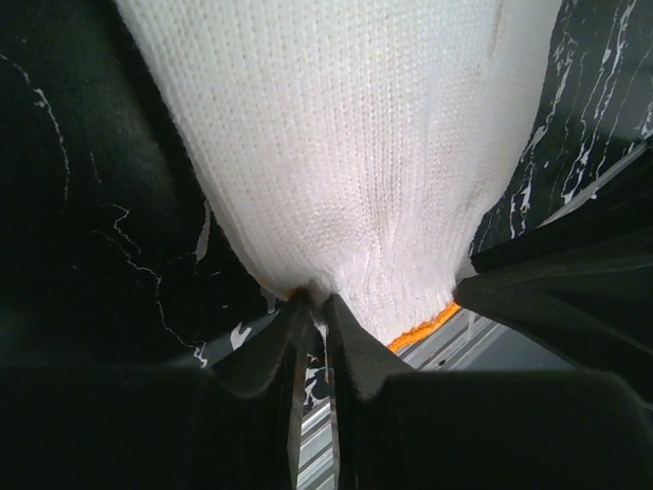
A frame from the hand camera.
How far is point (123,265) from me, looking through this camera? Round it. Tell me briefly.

Looking through the camera, point (123,265) is about 10 cm away.

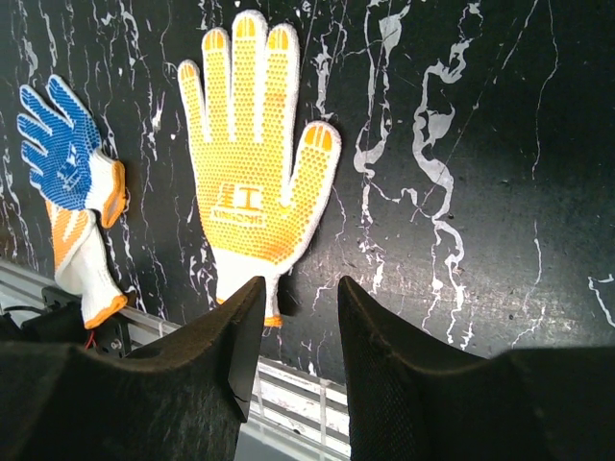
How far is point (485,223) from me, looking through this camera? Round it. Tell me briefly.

Looking through the camera, point (485,223) is about 22 cm away.

